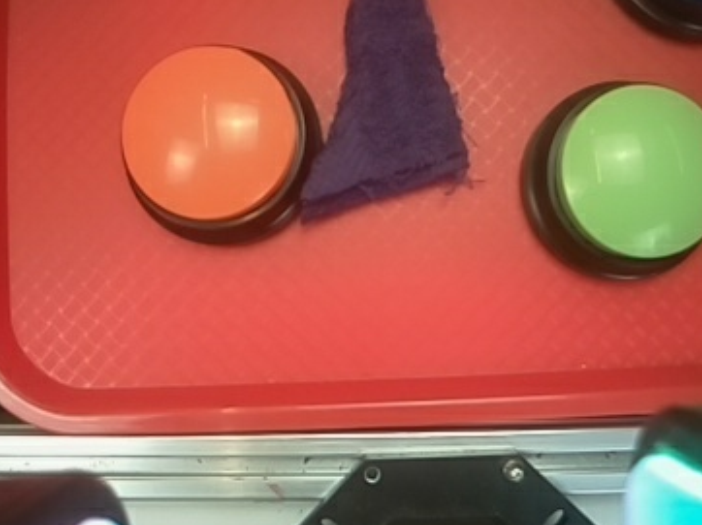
Input: Which side of the image would the green-topped button at 633,177 move toward on its way to the dark blue cloth at 390,92, the left or the right?
Output: Left.
Input: in this photo, which way does the red tray at 379,372 have to slide to end up at the green-topped button at 633,177: right or left?
Output: Right.
Input: Locate the orange button at 212,140 first; is the green-topped button at 633,177 on its left or right side in the image?
Output: Right.
Input: Which way, up or down in the image, would the green-topped button at 633,177 have to slide to end up at the dark blue cloth at 390,92?
Output: Up.
Input: If someone slid the red tray at 379,372 over to the green-topped button at 633,177, would it travel up or down in the frame?
Output: Up.
